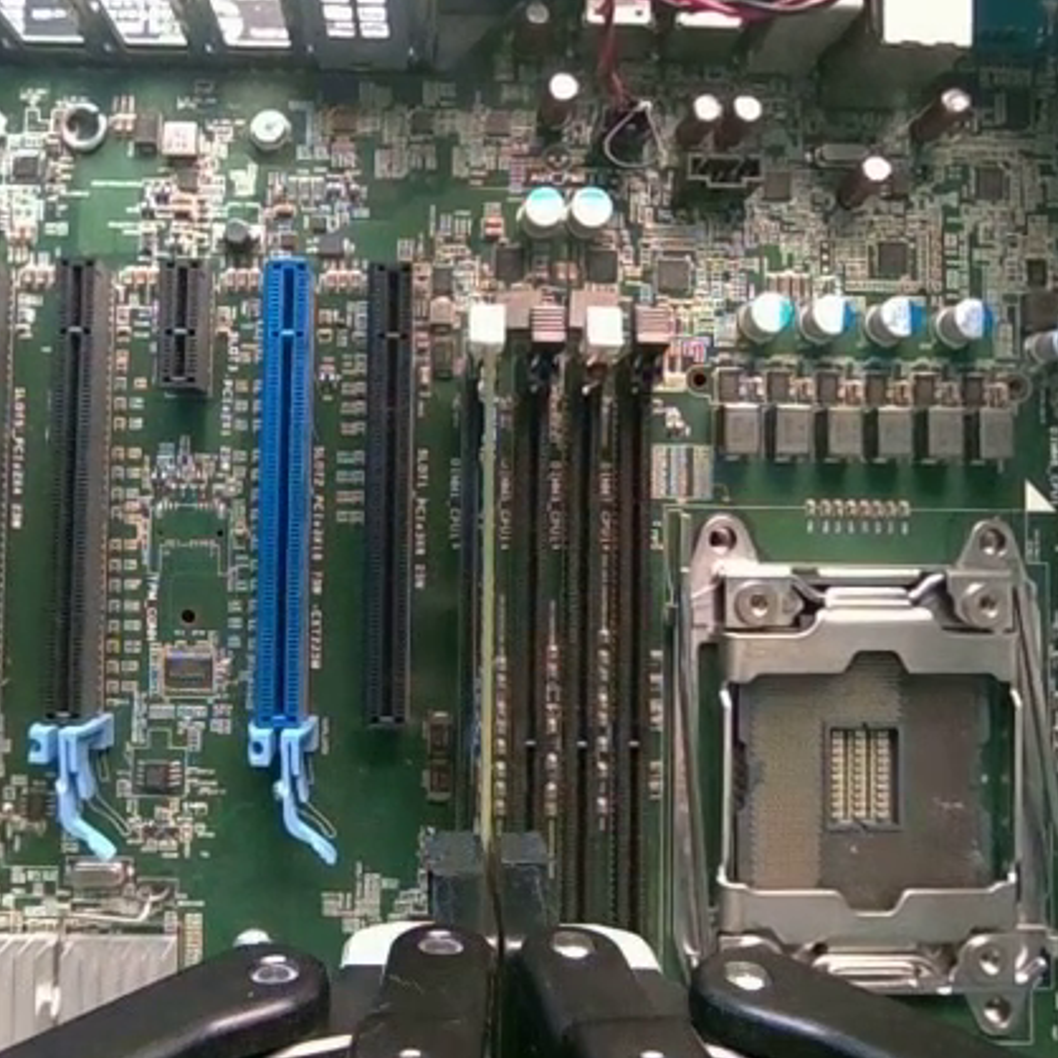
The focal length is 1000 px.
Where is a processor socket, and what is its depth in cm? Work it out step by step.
Location: (864, 745)
Endpoints: (719, 783), (1038, 763)
Size in pixels = √((1038 − 719)² + (783 − 763)²) = 320 px
Actual size ≈ 6.6 cm
Distance from the camera = focal length × actual size / size in pixels = 1000 × 6.6 / 320 = 20.6 cm
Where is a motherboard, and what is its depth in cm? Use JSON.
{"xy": [216, 191], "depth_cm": 20.5}
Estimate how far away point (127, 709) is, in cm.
19.9
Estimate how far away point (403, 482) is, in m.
0.199
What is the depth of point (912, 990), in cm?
19.5
